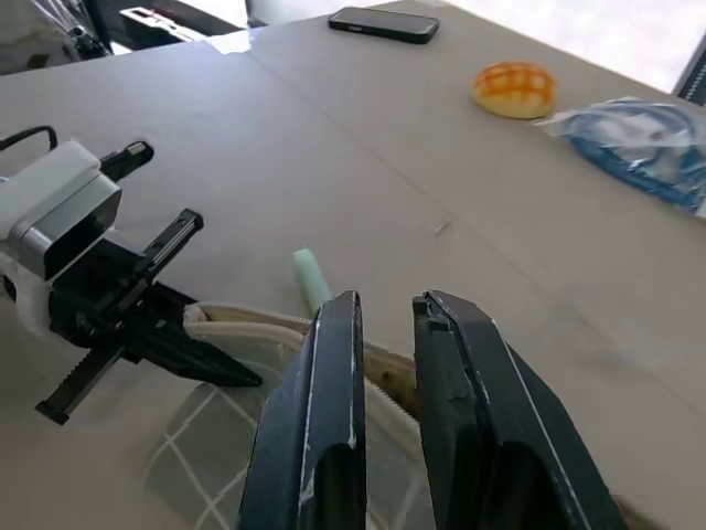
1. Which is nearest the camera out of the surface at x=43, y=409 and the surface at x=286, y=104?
The surface at x=43, y=409.
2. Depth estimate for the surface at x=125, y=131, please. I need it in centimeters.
~43.3 centimeters.
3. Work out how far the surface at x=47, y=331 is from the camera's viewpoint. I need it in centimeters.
~20.9 centimeters.
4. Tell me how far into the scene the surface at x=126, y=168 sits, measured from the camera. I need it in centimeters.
~24.2 centimeters.
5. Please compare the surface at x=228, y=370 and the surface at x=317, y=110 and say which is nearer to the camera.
The surface at x=228, y=370.
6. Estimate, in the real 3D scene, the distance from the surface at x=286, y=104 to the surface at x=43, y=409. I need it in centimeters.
~38.7 centimeters.
